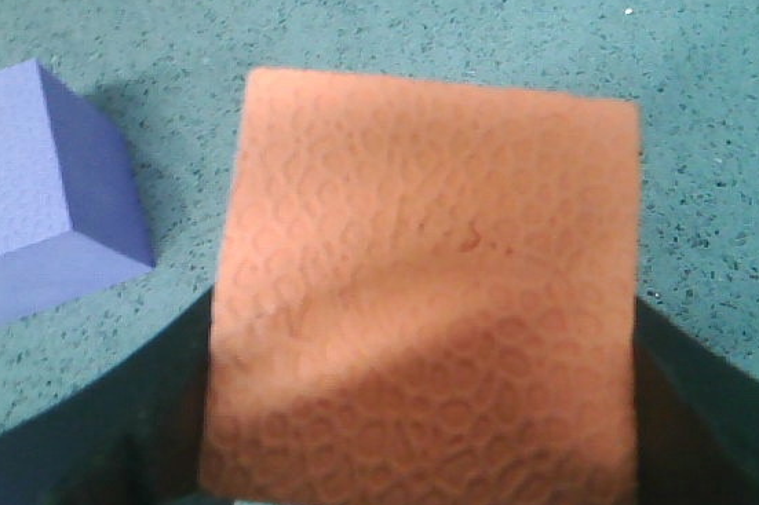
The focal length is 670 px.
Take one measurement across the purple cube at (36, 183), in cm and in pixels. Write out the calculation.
Physical size ≈ 8.1 cm
Edges: (6, 69), (66, 298)
Apparent size = √((66 - 6)² + (298 - 69)²) = 237 px
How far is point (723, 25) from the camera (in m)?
0.273
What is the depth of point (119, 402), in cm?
7.6
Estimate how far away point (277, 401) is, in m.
0.089
